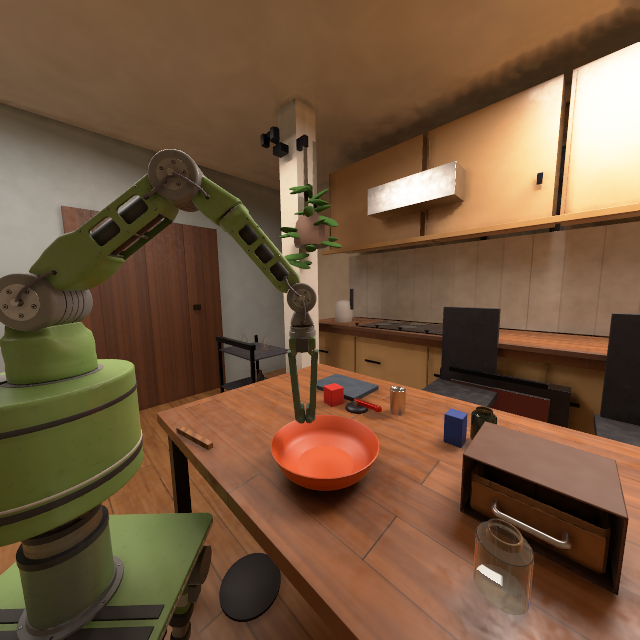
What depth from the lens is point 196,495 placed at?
1657 mm

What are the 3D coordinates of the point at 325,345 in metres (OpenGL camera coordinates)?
(0.058, -0.269, -2.759)

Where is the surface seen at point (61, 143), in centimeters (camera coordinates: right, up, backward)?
(-228.3, 155.9, -231.2)

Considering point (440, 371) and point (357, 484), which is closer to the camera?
point (357, 484)

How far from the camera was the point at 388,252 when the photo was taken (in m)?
3.045

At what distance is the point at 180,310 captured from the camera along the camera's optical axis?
3.062 meters

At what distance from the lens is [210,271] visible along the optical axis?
328.0 centimetres

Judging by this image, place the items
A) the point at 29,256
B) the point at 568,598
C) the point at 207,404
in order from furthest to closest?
the point at 29,256 > the point at 207,404 > the point at 568,598

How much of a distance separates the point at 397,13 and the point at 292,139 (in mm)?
969

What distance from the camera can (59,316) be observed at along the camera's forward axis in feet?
1.910

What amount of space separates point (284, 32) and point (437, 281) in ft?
7.343

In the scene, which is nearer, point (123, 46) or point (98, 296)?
point (123, 46)

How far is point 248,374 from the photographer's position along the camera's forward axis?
3.832 m

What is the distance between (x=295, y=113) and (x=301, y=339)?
2.210m

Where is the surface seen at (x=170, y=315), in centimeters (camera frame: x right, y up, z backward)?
(-170.7, 5.1, -299.0)

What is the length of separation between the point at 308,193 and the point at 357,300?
162.4 centimetres

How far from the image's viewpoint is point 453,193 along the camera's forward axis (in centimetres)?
190.0

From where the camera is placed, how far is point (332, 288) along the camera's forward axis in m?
3.899

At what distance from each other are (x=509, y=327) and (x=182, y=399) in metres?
3.520

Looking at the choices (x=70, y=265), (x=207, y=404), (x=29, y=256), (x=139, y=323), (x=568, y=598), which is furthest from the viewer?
(x=139, y=323)

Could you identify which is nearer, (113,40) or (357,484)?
(357,484)

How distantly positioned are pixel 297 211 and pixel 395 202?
831 mm

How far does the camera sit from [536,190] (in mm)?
1756
